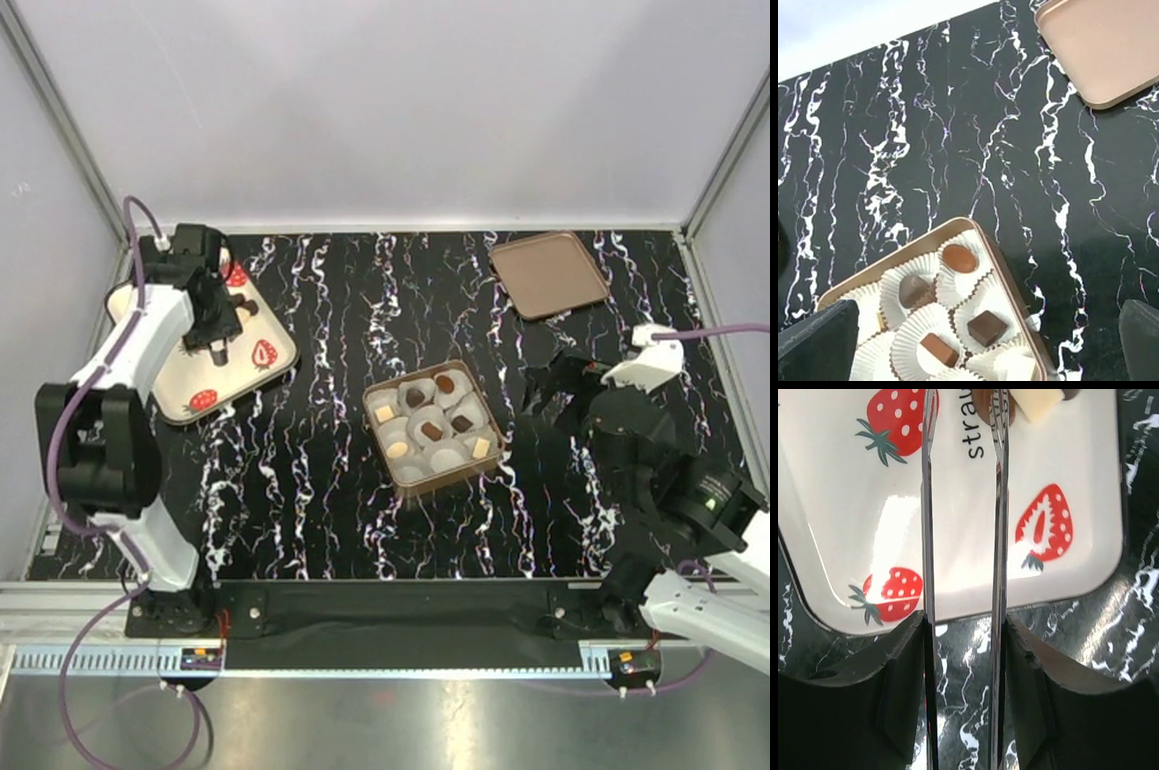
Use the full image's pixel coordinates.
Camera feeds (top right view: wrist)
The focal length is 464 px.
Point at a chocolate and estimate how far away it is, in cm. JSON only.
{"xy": [987, 327], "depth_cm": 42.4}
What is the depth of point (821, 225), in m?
0.573
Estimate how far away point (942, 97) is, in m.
0.582
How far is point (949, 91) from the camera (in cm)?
58.3
